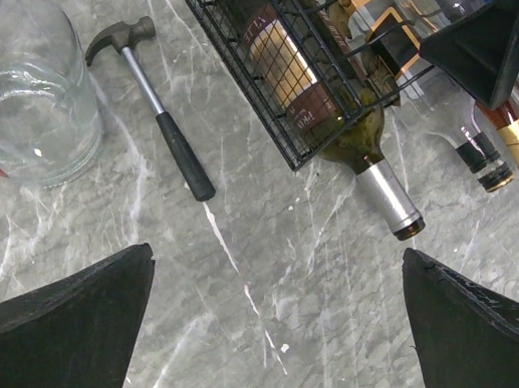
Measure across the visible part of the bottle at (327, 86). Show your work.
Actual span ~ 7.1 cm
Edge pixels: (286, 115), (359, 66)
Span in the image = sqrt((359 - 286)**2 + (115 - 66)**2) = 88 px
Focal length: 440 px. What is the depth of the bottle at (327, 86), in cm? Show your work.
Distance from the camera = focal length * actual span / span in the image = 440 * 7.1 / 88 = 35.5 cm
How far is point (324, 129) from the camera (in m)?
0.348
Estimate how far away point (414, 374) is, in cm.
40.2
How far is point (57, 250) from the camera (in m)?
0.329
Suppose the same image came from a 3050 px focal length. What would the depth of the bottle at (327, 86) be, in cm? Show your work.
Distance from the camera = focal length * actual span / span in the image = 3050 * 7.1 / 88 = 246.1 cm
